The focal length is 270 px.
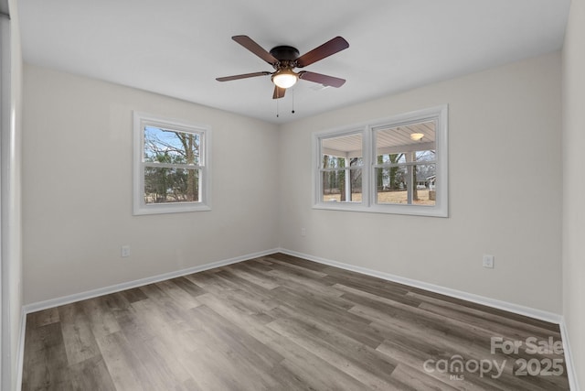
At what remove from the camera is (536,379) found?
178 centimetres

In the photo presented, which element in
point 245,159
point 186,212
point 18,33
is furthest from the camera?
point 245,159

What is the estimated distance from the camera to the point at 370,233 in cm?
386

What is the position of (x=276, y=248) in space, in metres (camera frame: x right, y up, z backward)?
(-0.31, -1.03, -5.21)

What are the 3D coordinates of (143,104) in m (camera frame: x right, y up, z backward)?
(-1.92, 1.17, -3.47)

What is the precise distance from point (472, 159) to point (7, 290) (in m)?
3.77

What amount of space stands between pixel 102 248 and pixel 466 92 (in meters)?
4.54

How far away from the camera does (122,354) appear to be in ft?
6.70

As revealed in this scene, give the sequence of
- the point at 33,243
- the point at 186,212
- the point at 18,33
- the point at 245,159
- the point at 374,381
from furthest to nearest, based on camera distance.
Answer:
1. the point at 245,159
2. the point at 186,212
3. the point at 33,243
4. the point at 18,33
5. the point at 374,381

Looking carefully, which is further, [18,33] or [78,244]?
[78,244]

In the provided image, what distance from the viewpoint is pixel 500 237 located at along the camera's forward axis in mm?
2791

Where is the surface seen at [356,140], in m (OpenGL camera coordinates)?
(1.00, 0.85, -4.15)

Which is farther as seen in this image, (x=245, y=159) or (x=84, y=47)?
(x=245, y=159)

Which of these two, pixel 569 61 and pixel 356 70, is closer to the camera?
pixel 569 61

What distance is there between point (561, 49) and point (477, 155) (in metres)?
1.09

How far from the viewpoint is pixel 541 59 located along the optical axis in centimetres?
256

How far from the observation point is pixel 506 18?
201 cm

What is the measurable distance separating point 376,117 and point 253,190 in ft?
7.75

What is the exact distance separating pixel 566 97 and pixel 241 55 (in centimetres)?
276

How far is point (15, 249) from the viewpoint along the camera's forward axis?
1.79 meters

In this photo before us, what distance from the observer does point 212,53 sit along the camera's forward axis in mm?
2523

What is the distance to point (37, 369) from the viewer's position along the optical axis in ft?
6.16

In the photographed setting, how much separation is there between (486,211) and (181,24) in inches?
134
